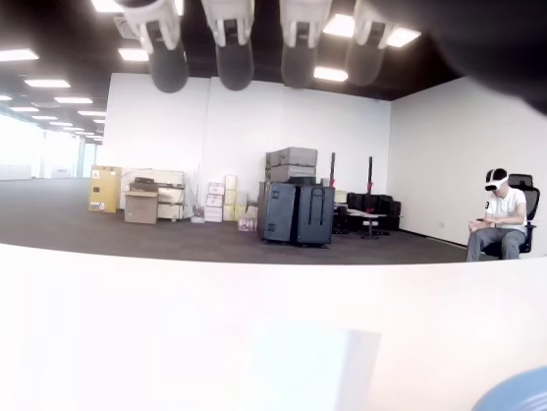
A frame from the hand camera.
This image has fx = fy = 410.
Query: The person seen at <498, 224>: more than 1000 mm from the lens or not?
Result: yes
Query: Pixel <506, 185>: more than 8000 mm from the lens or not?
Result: no
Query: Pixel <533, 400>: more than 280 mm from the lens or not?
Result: no
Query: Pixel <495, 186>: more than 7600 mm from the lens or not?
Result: no
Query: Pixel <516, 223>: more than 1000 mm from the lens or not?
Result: yes
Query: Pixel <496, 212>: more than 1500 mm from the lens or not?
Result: yes
